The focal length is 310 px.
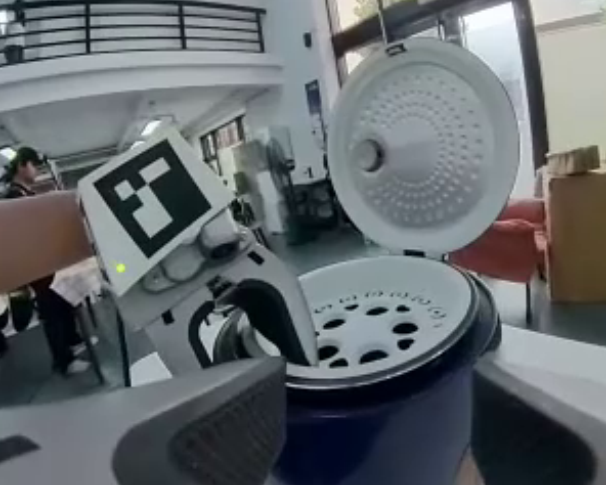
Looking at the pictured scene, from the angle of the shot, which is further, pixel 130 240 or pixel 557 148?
pixel 557 148

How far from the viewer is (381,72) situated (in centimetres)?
33.6

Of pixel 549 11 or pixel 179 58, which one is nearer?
pixel 549 11

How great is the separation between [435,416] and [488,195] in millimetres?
222

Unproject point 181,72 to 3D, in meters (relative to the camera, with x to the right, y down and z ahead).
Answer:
(-1.613, -2.059, 3.572)

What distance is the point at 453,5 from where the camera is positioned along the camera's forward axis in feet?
7.62

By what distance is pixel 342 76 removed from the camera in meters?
3.82

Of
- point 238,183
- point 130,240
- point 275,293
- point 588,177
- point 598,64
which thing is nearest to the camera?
point 130,240

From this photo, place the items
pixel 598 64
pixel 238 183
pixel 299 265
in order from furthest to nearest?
pixel 238 183 > pixel 299 265 > pixel 598 64

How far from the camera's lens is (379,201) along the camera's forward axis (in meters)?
0.40

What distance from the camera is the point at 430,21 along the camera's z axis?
2.60m

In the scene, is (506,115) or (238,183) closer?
(506,115)

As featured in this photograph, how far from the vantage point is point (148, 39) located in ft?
11.30

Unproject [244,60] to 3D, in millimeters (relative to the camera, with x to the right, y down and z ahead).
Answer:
(-909, -2485, 3954)

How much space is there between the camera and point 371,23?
10.279 feet

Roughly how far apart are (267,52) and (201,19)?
1.10 metres

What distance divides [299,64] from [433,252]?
4.39 metres

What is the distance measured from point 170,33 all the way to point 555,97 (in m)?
4.60

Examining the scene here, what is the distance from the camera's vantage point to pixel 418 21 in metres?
2.69

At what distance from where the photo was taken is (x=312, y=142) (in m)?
4.24

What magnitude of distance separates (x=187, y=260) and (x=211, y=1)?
5.09 meters

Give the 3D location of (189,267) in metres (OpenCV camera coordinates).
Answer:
(-0.072, 0.016, 0.200)

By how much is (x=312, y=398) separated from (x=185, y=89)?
4509mm
